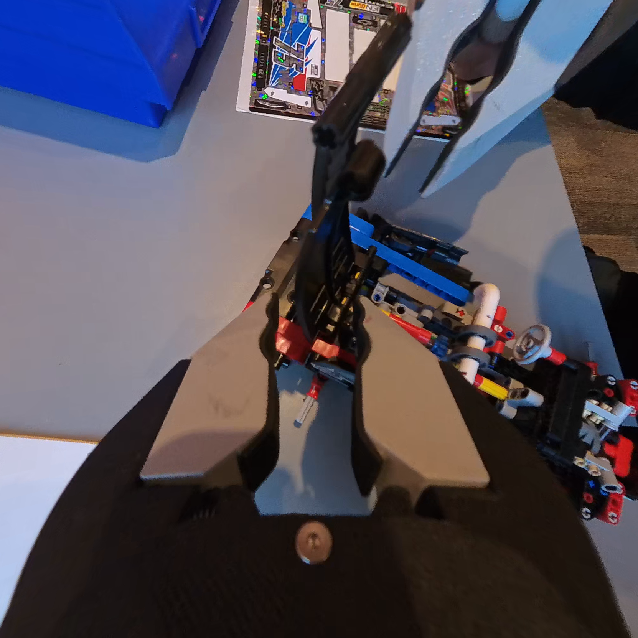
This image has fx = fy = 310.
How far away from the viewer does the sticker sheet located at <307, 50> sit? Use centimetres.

About 27.4 centimetres

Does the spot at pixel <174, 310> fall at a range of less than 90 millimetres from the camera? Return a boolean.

False

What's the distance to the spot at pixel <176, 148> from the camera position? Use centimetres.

About 22.6 centimetres

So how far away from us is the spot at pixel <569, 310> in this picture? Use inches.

About 9.3 inches

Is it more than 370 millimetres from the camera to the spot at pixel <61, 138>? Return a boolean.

False

